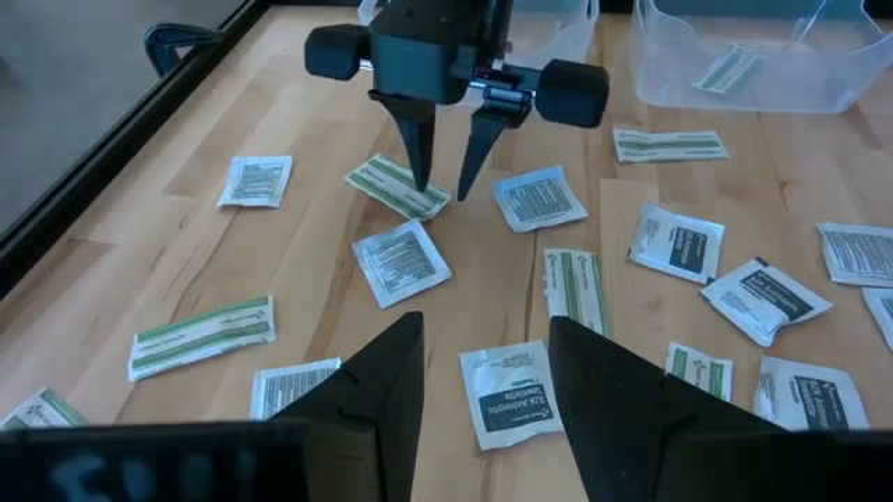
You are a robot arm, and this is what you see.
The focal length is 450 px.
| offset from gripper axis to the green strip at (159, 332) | left 19.7 cm; down 8.9 cm |
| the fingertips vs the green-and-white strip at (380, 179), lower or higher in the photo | lower |
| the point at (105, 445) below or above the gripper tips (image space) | below |
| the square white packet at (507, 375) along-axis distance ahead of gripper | 12.2 cm |
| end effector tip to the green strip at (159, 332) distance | 26.6 cm |
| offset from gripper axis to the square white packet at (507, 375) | right 2.2 cm; down 9.7 cm |
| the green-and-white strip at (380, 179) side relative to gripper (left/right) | left |
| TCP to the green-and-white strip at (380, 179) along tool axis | 26.6 cm |
